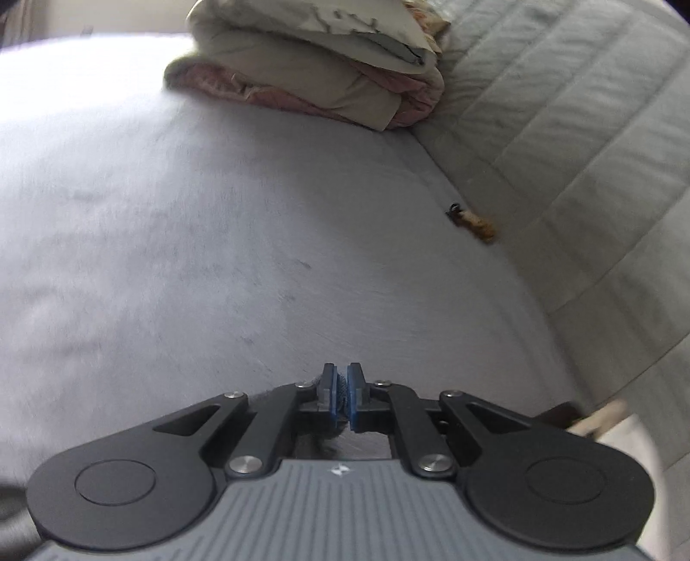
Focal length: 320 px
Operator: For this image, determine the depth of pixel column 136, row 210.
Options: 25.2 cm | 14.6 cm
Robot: 25.2 cm
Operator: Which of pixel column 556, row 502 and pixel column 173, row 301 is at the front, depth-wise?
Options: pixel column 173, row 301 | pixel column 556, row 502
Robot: pixel column 556, row 502
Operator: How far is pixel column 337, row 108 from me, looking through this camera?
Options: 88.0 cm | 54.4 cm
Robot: 54.4 cm
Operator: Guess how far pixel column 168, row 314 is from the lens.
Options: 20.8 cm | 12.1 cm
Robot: 20.8 cm
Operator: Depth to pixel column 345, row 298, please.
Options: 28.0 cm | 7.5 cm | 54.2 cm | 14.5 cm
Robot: 28.0 cm
